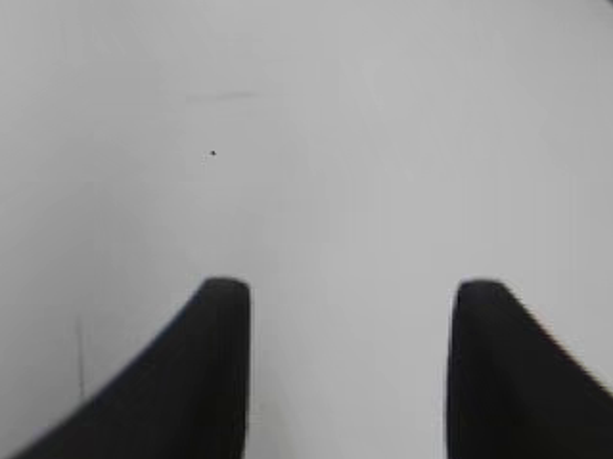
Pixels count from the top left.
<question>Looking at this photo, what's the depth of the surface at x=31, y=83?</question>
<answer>Roughly 399 mm</answer>
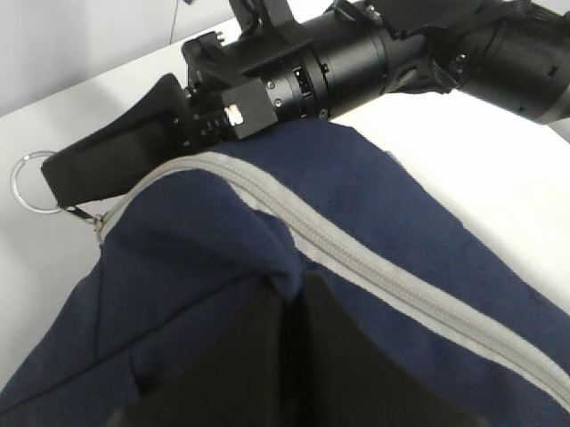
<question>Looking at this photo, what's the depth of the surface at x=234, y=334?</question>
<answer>Roughly 83 mm</answer>
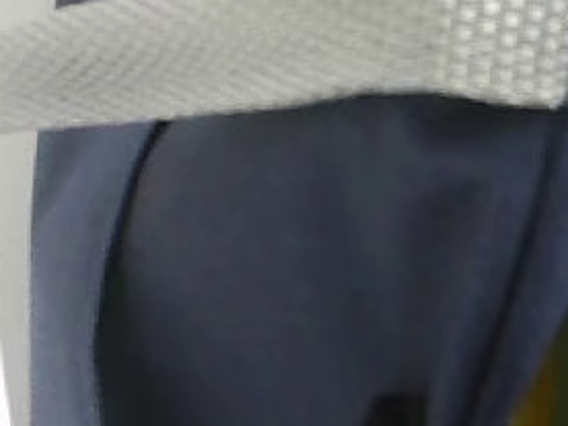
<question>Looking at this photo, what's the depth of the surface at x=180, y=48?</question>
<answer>Roughly 103 mm</answer>
